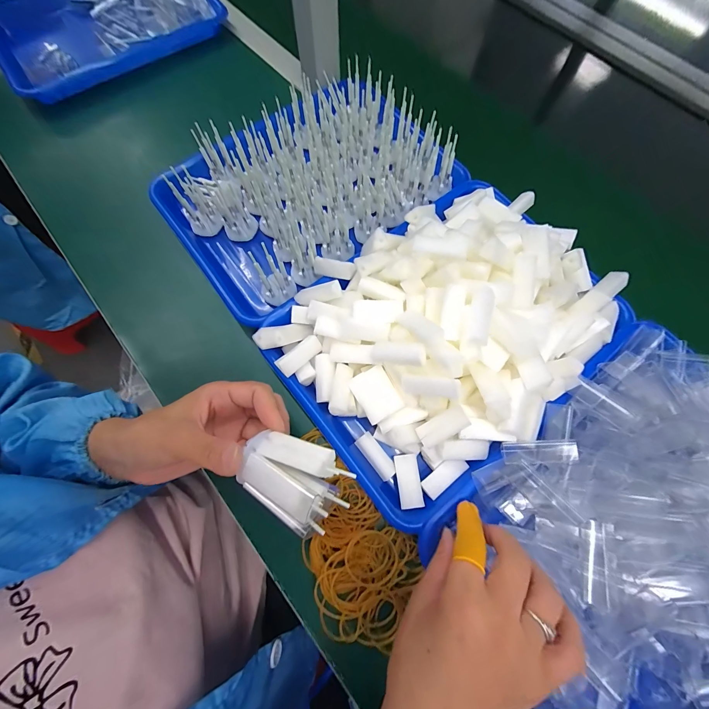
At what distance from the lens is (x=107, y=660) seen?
18.7 centimetres

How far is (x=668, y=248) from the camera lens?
115.9 centimetres

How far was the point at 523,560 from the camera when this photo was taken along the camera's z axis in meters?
0.20

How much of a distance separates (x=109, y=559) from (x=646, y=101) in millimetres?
1664

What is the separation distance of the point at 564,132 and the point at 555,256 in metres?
1.27

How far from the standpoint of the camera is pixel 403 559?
0.903 ft

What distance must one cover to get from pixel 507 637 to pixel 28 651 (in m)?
0.26

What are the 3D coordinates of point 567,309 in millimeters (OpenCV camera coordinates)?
(213, -46, 308)

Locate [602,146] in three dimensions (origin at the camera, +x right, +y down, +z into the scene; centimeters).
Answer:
(90.3, -75.6, 112.0)

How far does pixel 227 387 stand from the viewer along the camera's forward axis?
0.792 feet

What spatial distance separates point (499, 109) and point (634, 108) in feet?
1.46

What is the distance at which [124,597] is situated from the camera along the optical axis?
21.0 centimetres

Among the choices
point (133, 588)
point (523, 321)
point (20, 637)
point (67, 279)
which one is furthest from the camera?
point (67, 279)

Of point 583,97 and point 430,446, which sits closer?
point 430,446

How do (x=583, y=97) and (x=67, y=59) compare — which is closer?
(x=67, y=59)

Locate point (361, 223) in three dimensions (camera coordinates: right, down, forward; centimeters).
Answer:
(0.9, -15.6, 36.6)

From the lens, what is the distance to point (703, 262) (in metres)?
1.13

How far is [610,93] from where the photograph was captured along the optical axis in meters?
1.01

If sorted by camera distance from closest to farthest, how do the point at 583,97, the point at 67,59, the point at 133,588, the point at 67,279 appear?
the point at 133,588 < the point at 67,59 < the point at 67,279 < the point at 583,97

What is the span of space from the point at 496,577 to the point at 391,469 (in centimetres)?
11.3

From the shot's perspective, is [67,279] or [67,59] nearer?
[67,59]

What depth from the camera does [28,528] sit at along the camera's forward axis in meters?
0.19

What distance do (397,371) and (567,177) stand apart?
1.45 metres
